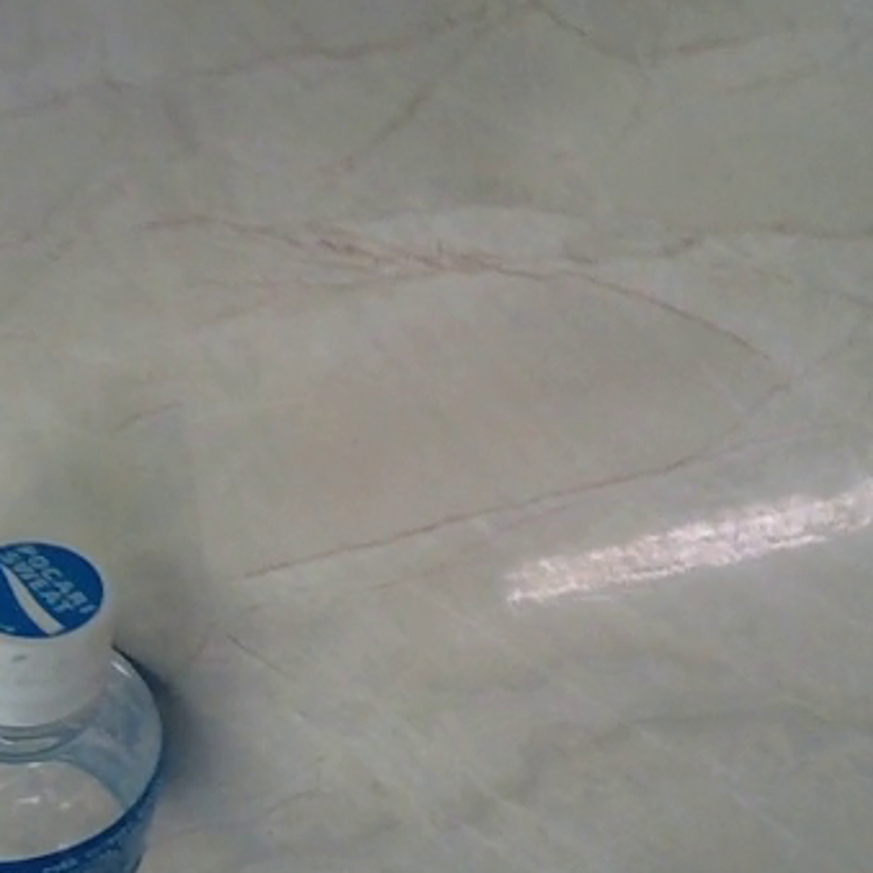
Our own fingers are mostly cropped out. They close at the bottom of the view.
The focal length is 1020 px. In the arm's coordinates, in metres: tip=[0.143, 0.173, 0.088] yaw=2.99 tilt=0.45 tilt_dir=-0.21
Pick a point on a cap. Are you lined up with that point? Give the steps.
Cap: at (21, 652)
Going straight down, the gripper lands at: (694, 519)
Gap right in the image ≈ -0.105 m
Gap up in the image ≈ -0.028 m
Image right, in the arm's axes = (cos(yaw), sin(yaw)) = (cos(2.99), sin(2.99)) = (-0.989, 0.151)
Image up, in the arm's axes = (-sin(yaw), cos(yaw)) = (-0.151, -0.989)
Move = gap right · image right + gap up · image up = -0.105 · (-0.989, 0.151) + (-0.028) · (-0.151, -0.989) = (0.108, 0.012) m
Target = tip + move = (0.143, 0.173) + (0.108, 0.012) = (0.251, 0.185) m
Length of the move = √(0.108² + 0.012²) = 0.109 m
Lined up (within 0.02 m)? 0.109 ≥ 0.02, so no
